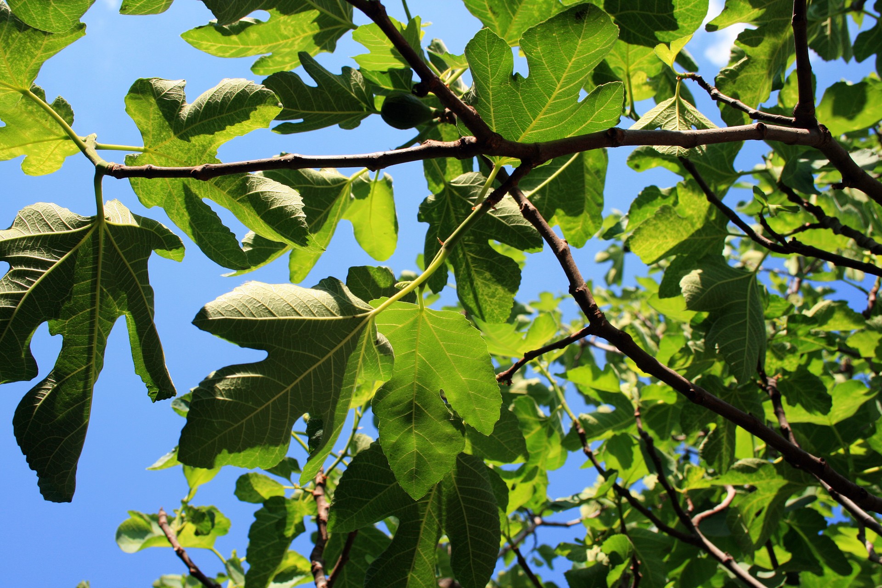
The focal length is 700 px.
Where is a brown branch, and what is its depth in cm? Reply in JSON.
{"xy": [738, 102], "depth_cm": 54.5}
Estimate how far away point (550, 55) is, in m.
0.413
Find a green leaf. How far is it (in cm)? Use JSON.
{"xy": [286, 376], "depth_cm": 46.2}
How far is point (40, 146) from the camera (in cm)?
47.4
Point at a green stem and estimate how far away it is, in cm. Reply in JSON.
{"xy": [446, 244], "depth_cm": 48.9}
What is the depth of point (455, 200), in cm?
65.1
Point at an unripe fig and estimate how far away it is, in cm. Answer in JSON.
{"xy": [405, 111], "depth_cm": 50.4}
